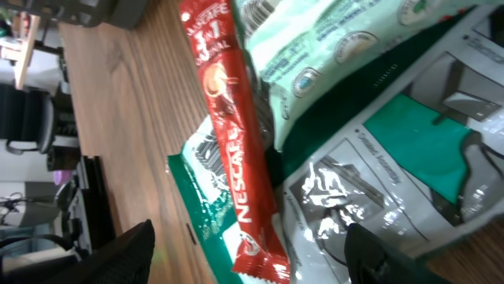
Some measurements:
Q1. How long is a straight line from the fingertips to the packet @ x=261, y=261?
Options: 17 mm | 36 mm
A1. 36 mm

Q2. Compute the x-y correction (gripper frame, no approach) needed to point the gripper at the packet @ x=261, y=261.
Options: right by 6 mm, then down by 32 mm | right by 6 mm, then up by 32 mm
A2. right by 6 mm, then down by 32 mm

